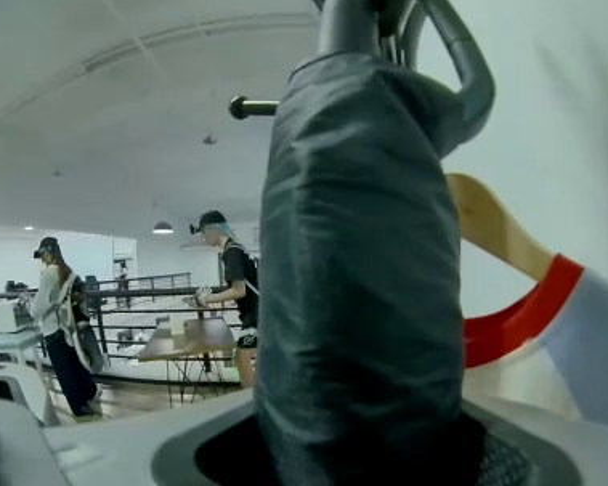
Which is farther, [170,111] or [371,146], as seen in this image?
[170,111]

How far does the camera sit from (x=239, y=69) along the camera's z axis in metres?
2.815

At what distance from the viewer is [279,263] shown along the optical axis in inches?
2.61

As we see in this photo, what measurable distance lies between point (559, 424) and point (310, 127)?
116 millimetres

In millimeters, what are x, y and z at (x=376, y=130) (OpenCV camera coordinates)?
(19, -32, 63)

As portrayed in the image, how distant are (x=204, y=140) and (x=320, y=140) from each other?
14.998 feet

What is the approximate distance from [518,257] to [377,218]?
124 millimetres

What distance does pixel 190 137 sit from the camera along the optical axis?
12.721ft

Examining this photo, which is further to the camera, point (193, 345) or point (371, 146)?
point (193, 345)

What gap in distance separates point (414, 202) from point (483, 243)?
11.2 cm

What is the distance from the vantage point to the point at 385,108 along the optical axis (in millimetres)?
67

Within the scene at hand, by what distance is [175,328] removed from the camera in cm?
179.8

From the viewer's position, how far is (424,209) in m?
0.063

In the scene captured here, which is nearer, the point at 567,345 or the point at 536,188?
the point at 567,345

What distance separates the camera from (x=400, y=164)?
0.208 feet

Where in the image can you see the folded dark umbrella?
(360,339)

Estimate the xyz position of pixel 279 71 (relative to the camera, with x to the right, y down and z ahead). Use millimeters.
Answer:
(-394, -2216, 2887)

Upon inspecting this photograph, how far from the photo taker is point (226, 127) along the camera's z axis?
3.813 metres
